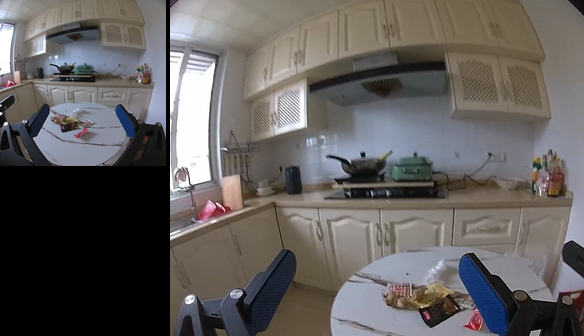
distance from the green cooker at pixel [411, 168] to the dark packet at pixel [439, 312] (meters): 0.97
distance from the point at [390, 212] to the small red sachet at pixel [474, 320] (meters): 0.90
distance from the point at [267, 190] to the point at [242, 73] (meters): 1.30
